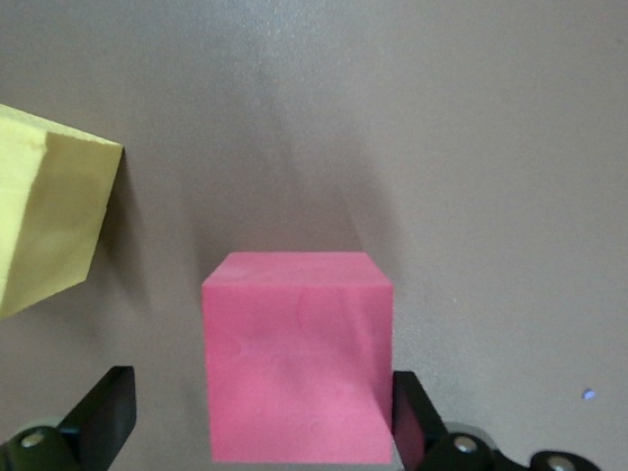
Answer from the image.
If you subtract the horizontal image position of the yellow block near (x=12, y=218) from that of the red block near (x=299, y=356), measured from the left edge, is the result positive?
yes
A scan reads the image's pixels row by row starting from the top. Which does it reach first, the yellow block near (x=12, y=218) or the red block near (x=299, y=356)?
the yellow block
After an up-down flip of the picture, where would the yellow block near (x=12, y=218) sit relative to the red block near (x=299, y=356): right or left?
left
